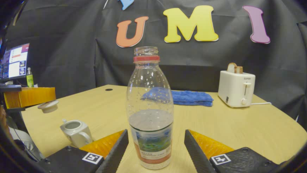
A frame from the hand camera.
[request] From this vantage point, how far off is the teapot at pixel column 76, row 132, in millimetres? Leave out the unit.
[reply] 165
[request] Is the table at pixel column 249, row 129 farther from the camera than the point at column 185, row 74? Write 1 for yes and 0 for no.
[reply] 0
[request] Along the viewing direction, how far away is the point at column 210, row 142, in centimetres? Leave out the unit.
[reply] 10
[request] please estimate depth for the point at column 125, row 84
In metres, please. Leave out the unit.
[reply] 0.87
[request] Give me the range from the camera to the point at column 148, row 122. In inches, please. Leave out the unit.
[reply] 5
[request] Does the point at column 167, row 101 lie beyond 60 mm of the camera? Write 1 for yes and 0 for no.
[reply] 1
